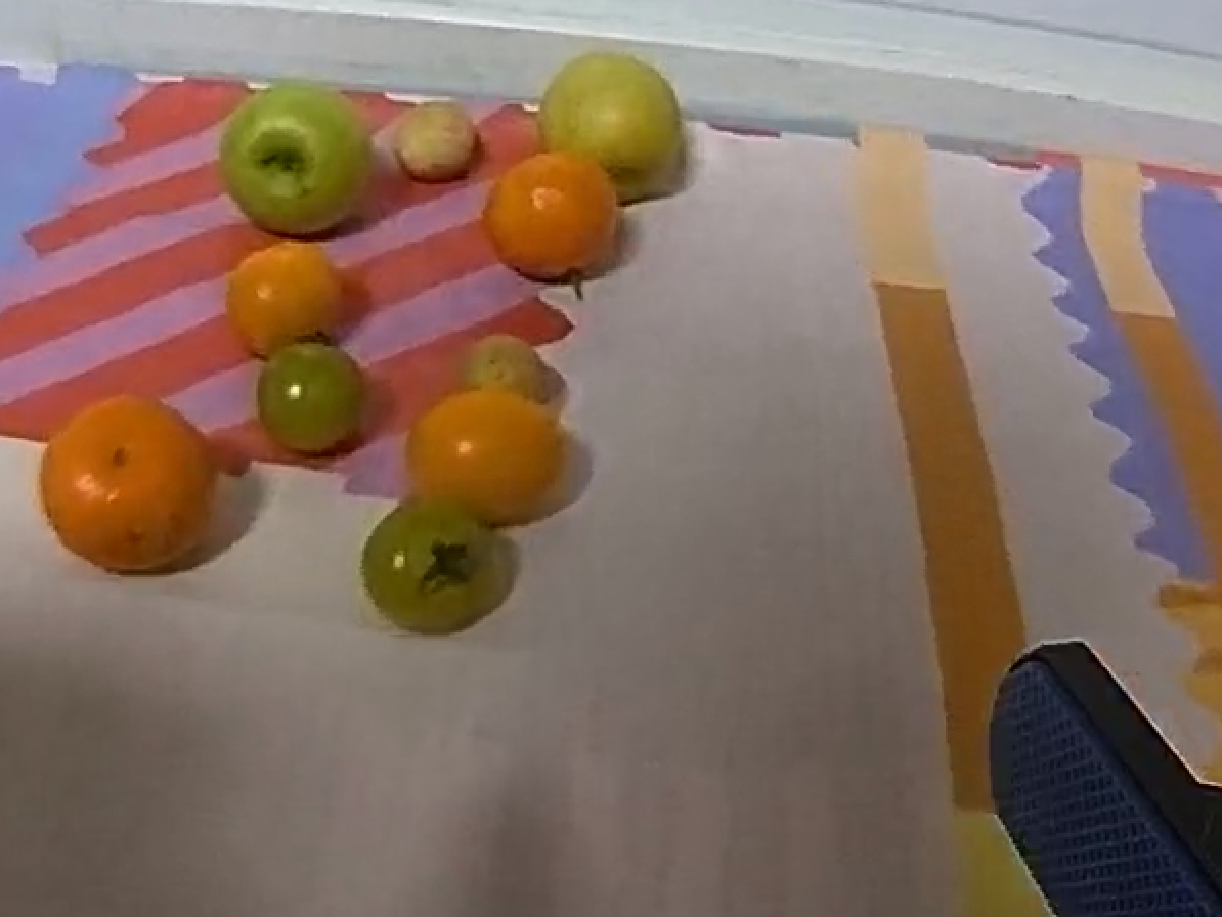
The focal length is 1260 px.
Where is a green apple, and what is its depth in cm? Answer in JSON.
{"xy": [289, 154], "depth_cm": 38.6}
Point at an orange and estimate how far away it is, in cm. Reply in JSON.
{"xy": [129, 469], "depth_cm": 27.5}
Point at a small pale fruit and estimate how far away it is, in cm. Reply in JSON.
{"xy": [437, 136], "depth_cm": 42.6}
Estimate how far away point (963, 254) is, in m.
0.409
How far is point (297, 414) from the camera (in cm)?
31.6
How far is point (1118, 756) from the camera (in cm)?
8.3
